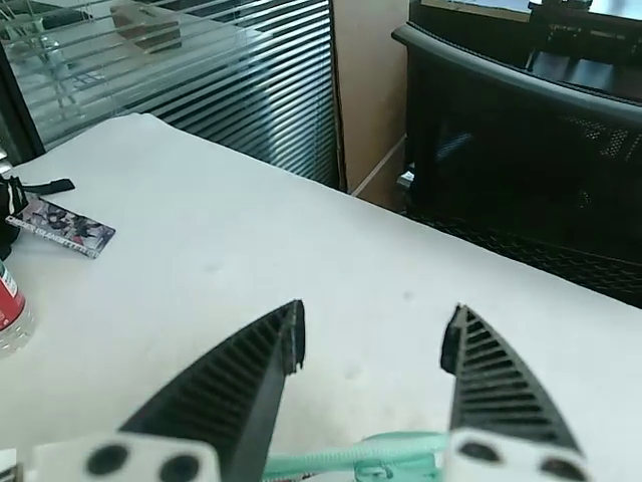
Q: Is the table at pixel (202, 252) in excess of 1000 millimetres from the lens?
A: No.
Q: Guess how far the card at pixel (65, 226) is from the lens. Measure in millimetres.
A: Looks like 520 millimetres.
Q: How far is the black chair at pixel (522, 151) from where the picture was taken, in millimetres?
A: Around 537 millimetres.
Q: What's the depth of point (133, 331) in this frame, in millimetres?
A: It's about 440 millimetres away.
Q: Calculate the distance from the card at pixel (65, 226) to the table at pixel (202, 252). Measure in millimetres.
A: It's about 157 millimetres.
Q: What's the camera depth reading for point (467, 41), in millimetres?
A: Point (467, 41) sits about 1446 millimetres away.
